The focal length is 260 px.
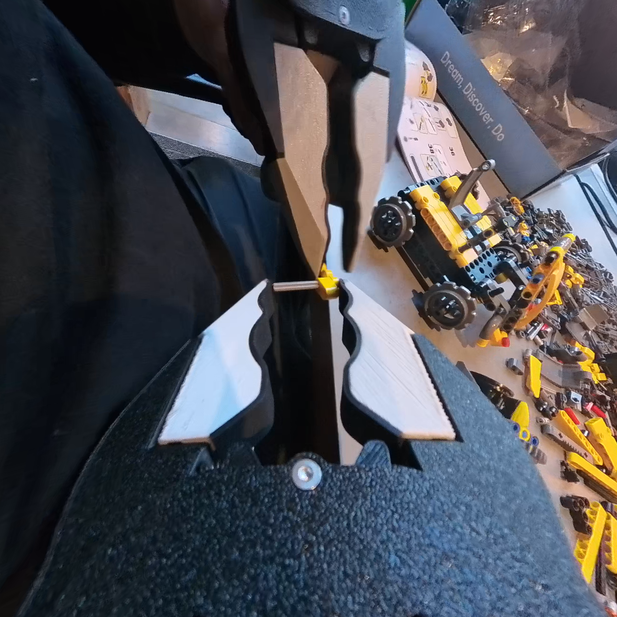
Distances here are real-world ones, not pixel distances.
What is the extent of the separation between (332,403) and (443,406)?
3.93 inches

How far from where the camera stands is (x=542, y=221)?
36.2cm

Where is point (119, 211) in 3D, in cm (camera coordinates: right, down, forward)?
(-7.6, -3.9, 10.4)

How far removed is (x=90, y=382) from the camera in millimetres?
85

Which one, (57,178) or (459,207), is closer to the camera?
(57,178)

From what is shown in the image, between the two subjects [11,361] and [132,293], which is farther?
[132,293]

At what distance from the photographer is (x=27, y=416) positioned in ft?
0.220

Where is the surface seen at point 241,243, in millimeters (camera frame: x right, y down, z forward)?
(-71, -70, 276)

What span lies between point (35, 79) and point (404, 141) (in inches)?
12.10

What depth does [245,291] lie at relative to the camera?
0.836 feet

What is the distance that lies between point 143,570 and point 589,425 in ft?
1.196

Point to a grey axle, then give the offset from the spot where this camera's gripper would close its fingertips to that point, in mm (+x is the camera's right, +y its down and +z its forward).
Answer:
[293, 286], offset (-7, 2, -16)

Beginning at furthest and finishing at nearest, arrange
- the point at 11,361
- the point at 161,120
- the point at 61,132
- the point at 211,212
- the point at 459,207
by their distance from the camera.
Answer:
the point at 161,120, the point at 211,212, the point at 459,207, the point at 61,132, the point at 11,361

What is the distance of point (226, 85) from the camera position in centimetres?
14.2

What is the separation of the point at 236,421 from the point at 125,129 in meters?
0.139

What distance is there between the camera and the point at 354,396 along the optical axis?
0.236ft

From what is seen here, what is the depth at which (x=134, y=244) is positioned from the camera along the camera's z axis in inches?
4.11

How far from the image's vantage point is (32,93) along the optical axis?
80mm
